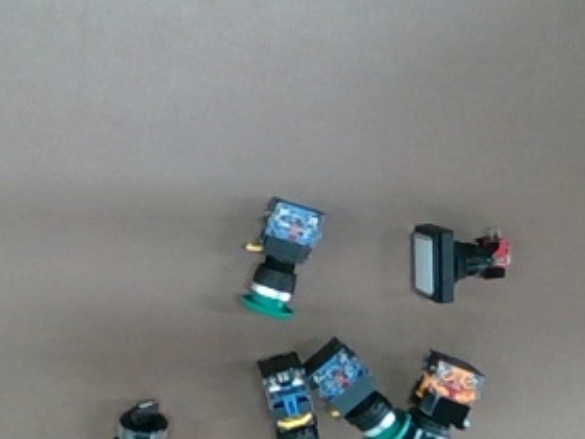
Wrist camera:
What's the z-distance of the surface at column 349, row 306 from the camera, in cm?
Approximately 58.7 cm.
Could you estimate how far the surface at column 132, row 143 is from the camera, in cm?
Approximately 54.4 cm.
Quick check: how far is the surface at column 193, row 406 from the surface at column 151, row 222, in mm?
It comes to 138 mm.
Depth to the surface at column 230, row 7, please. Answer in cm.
Maybe 53.9 cm.
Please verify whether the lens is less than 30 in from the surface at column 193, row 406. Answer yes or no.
Yes
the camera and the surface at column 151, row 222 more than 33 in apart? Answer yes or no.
No
